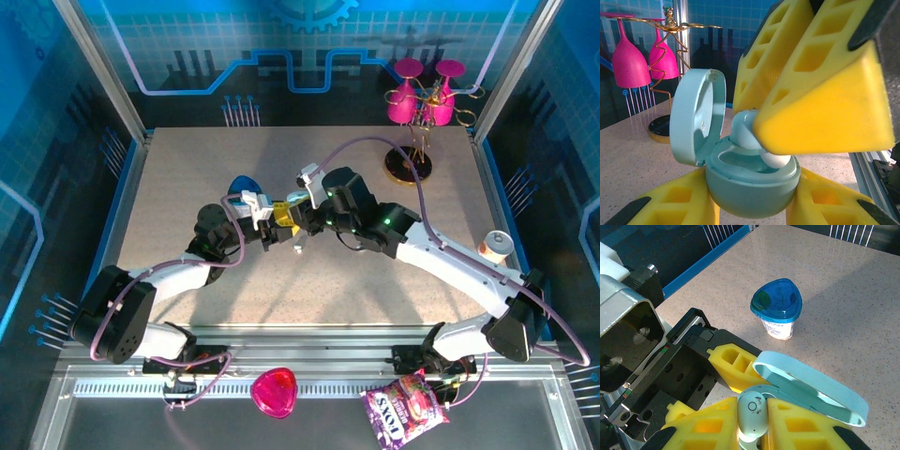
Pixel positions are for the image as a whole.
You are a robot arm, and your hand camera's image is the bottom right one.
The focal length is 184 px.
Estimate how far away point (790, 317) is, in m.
0.319
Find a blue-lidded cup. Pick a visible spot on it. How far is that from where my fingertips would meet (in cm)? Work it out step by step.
Where the fingertips would meet: at (753, 407), depth: about 9.3 cm
Blue-lidded cup: at (777, 304), depth: about 34.4 cm
Forward = object depth - fingertip depth = 34.4 - 9.3 = 25.1 cm
Right of the fingertips: about 4.9 cm
Down from the fingertips: about -9.9 cm
Total distance = sqrt(forward^2 + right^2 + down^2) = sqrt(25.1^2 + 4.9^2 + (-9.9)^2) = 27.4 cm
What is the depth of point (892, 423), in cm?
29.2
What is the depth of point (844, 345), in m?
0.377
